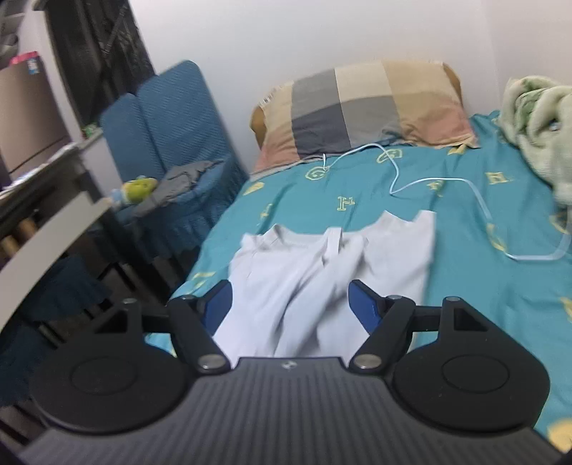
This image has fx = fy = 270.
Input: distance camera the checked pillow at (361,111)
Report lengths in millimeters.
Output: 754
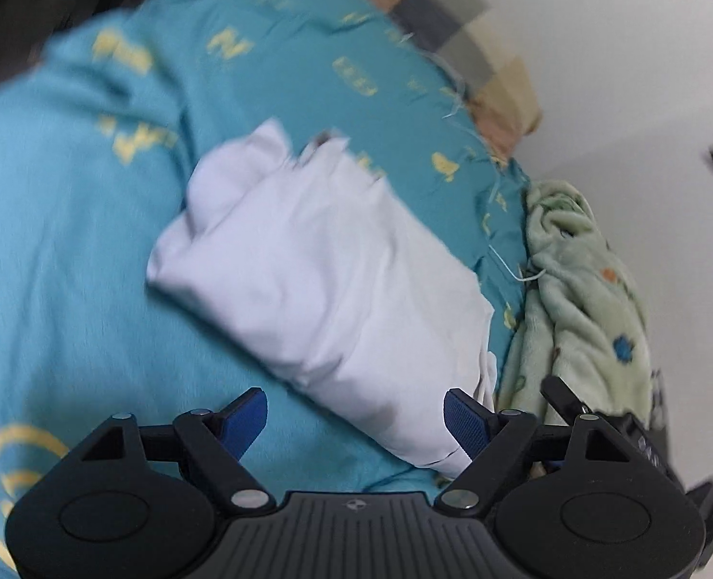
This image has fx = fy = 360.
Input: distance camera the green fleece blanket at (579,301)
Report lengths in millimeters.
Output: 533
